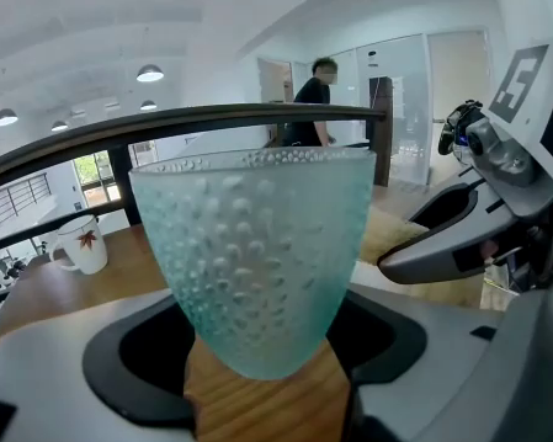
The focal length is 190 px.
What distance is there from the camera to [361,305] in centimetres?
8.0

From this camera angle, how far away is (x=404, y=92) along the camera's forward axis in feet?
8.095

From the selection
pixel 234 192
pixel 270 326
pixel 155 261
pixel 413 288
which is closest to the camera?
pixel 234 192

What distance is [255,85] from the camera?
283.1 centimetres

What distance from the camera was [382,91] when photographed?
116.4cm

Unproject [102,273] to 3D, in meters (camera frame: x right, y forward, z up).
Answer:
(-0.310, 0.254, -0.108)

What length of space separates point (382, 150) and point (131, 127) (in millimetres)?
1623

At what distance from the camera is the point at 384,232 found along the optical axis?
14.6cm

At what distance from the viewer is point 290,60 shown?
3017 millimetres

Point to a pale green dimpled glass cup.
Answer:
[255,256]

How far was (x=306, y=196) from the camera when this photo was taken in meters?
0.050

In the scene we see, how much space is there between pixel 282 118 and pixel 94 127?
0.650 m

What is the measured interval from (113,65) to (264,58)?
3.222 m

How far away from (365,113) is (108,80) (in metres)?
5.165

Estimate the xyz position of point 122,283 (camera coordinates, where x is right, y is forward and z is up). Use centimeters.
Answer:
(-24.7, 24.2, -11.2)

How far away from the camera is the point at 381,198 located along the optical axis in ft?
1.612

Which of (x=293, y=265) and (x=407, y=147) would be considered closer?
(x=293, y=265)

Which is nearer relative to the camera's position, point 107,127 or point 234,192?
point 234,192
